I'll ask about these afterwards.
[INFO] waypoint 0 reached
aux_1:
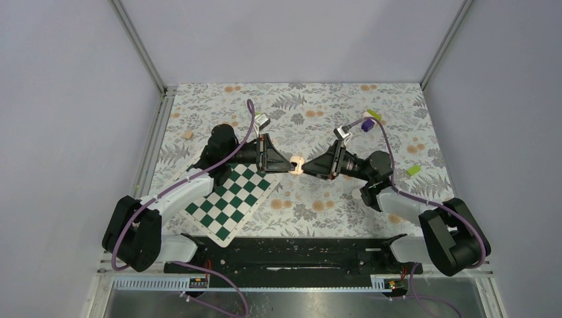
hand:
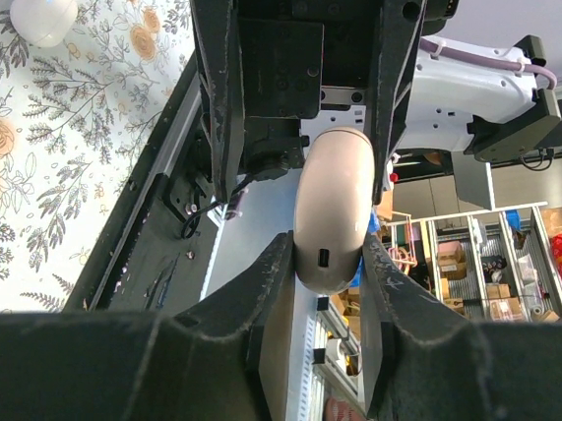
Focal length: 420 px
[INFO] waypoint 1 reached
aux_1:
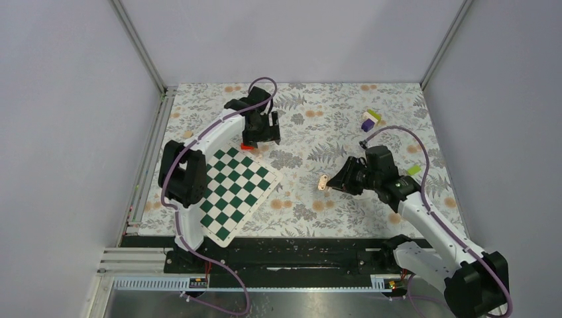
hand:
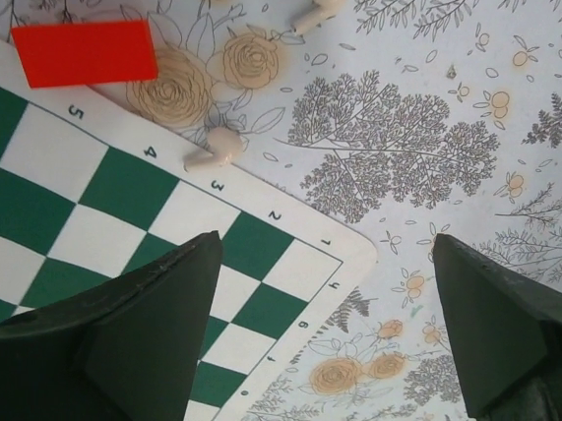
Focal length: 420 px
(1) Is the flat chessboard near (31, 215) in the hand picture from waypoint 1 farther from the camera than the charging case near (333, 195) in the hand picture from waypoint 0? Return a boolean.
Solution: true
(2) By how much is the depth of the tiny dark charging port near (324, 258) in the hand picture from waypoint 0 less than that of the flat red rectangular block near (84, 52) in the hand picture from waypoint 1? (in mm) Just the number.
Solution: 49
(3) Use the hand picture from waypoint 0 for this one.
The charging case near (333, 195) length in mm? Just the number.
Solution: 52
